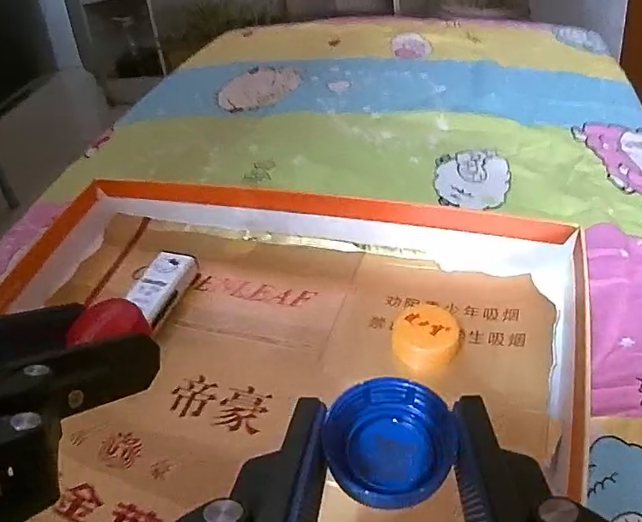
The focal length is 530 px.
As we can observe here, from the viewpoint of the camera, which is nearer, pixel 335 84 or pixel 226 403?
pixel 226 403

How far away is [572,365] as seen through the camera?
190mm

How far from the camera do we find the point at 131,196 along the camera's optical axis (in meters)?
0.33

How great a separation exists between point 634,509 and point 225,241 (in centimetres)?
25.4

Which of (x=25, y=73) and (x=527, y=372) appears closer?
(x=527, y=372)

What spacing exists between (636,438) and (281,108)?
0.37 m

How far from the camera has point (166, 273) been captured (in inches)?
10.89

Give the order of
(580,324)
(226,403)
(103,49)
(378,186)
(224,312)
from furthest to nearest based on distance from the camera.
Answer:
(103,49) → (378,186) → (224,312) → (226,403) → (580,324)

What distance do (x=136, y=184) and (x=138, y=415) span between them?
15.6cm

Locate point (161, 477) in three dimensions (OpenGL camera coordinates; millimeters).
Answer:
(-68, -88, -197)

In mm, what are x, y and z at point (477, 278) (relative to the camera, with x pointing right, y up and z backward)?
(79, -9, -257)

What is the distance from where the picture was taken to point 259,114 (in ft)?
1.45

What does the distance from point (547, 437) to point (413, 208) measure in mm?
129

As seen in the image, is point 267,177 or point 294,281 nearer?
point 294,281

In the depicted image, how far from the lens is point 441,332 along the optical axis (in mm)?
221

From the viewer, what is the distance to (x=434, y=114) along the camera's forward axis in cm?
39.8

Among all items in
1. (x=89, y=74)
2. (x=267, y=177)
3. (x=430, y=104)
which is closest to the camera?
(x=267, y=177)

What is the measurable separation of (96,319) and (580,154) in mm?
323

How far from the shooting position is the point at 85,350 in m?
0.14

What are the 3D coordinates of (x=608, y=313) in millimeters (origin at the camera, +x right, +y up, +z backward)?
(141, -25, -230)

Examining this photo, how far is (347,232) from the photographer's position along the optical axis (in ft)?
0.93

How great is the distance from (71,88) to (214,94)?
215.3 centimetres

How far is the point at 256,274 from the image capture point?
0.28m
